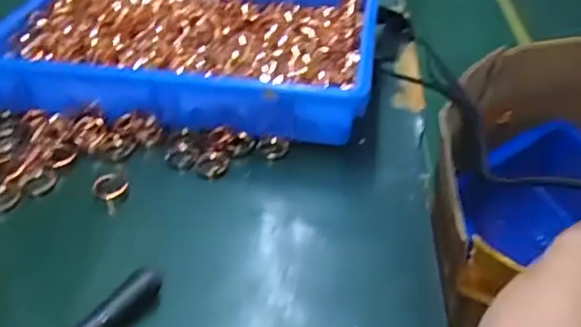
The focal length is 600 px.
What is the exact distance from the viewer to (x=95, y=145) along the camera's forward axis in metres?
0.52

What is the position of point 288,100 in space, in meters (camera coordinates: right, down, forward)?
(-0.002, -0.052, 0.495)

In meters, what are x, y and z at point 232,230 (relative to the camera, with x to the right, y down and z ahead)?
(-0.044, 0.051, 0.457)

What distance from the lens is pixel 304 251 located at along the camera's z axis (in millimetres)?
440

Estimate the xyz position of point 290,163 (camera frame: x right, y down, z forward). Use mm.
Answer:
(0, 0, 517)

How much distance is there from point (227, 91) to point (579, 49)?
53.0cm

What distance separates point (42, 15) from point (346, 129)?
13.41 inches

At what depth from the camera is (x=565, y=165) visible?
2.809 ft

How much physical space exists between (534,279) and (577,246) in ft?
0.11

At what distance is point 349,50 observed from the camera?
615 millimetres

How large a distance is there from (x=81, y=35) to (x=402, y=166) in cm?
34.9

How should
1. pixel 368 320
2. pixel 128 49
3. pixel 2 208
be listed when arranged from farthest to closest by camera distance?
pixel 128 49
pixel 2 208
pixel 368 320

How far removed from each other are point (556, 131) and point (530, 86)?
0.306 feet

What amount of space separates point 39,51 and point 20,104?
0.237ft

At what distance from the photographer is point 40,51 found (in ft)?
1.94

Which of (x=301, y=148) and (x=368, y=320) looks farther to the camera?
(x=301, y=148)

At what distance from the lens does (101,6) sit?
25.17 inches

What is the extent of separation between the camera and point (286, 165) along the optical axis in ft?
1.69

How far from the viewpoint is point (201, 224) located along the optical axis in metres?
0.46

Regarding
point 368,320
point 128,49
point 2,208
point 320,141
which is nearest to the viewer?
point 368,320

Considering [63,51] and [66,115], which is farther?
[63,51]

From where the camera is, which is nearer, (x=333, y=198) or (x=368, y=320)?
(x=368, y=320)

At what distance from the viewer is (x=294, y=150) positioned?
528mm
